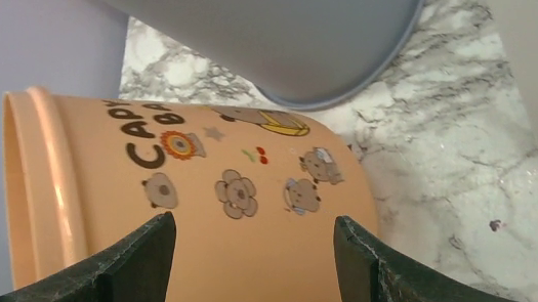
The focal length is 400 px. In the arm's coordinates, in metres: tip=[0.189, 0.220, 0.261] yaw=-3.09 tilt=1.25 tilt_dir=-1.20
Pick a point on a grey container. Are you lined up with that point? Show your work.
Grey container: at (306, 8)
Where the gripper would land if lowered straight down: (470, 251)
Gap right in the image ≈ -0.059 m
Gap up in the image ≈ 0.189 m
Image right, in the arm's axes = (cos(yaw), sin(yaw)) = (cos(-3.09), sin(-3.09)) = (-0.999, -0.052)
Image up, in the arm's axes = (-sin(yaw), cos(yaw)) = (0.052, -0.999)
Move = gap right × image right + gap up × image up = -0.059 × (-0.999, -0.052) + 0.189 × (0.052, -0.999) = (0.069, -0.186) m
Goal = tip + move = (0.189, 0.220) + (0.069, -0.186) = (0.258, 0.034) m
Length of the move = √(0.069² + (-0.186)²) = 0.198 m
Lined up (within 0.02 m)? 0.198 ≥ 0.02, so no
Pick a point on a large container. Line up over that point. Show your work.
Large container: at (256, 182)
Where the gripper would land if lowered straight down: (470, 251)
Gap right in the image ≈ -0.070 m
Gap up in the image ≈ 0.041 m
Image right, in the arm's axes = (cos(yaw), sin(yaw)) = (cos(-3.09), sin(-3.09)) = (-0.999, -0.052)
Image up, in the arm's axes = (-sin(yaw), cos(yaw)) = (0.052, -0.999)
Move = gap right × image right + gap up × image up = -0.070 × (-0.999, -0.052) + 0.041 × (0.052, -0.999) = (0.072, -0.037) m
Goal = tip + move = (0.189, 0.220) + (0.072, -0.037) = (0.261, 0.183) m
Length of the move = √(0.072² + (-0.037)²) = 0.081 m
Lined up already (within 0.02 m)? 0.081 ≥ 0.02, so no
